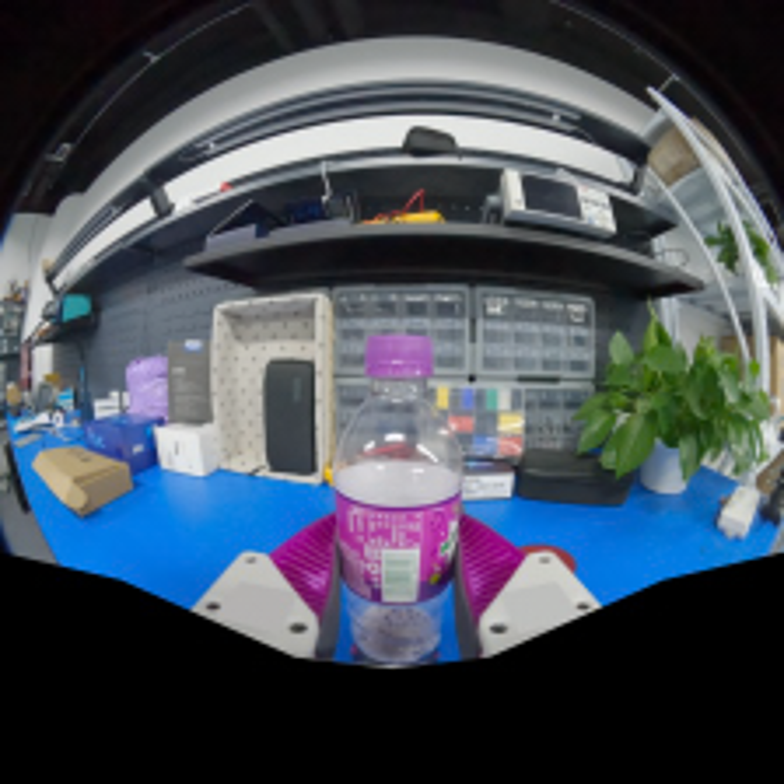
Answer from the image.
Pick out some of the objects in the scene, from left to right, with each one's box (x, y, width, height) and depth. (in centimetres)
- purple bag: [126, 357, 42, 63]; 59.6 cm
- white box: [154, 424, 66, 52]; 51.2 cm
- dark gray box: [168, 340, 46, 84]; 58.4 cm
- beige fabric storage basket: [210, 294, 122, 189]; 61.1 cm
- black rectangular case: [262, 360, 53, 116]; 53.3 cm
- white box: [462, 469, 52, 31]; 46.6 cm
- black box: [518, 448, 116, 60]; 42.0 cm

